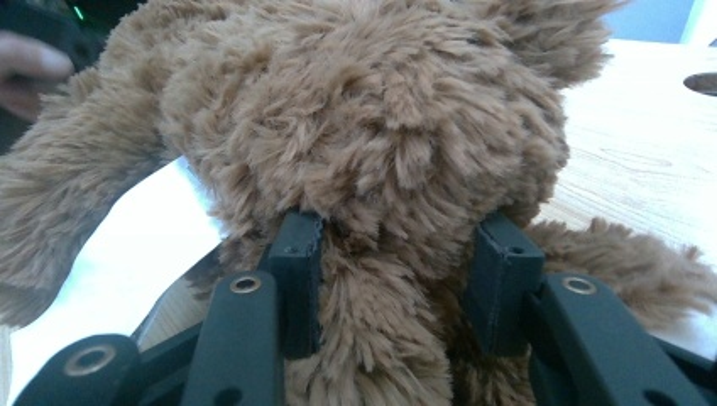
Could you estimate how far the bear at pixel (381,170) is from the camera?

Roughly 8.3 cm from the viewpoint.

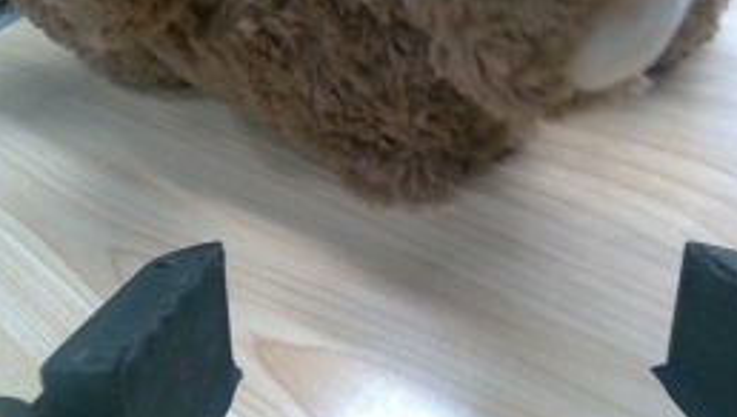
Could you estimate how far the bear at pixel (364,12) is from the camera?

Roughly 17.7 cm from the viewpoint.

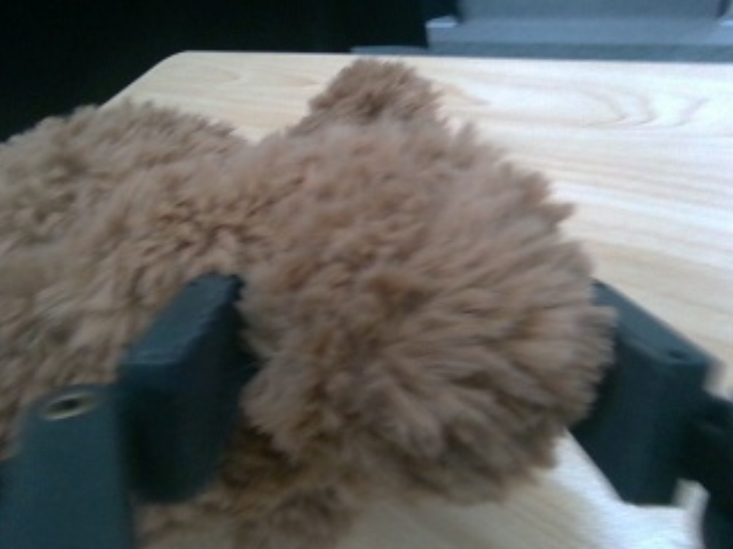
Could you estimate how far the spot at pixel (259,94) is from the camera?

Roughly 37.7 cm from the viewpoint.

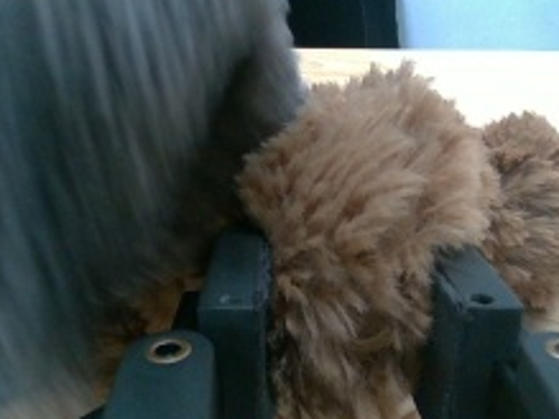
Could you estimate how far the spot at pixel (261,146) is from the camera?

Roughly 10.2 cm from the viewpoint.

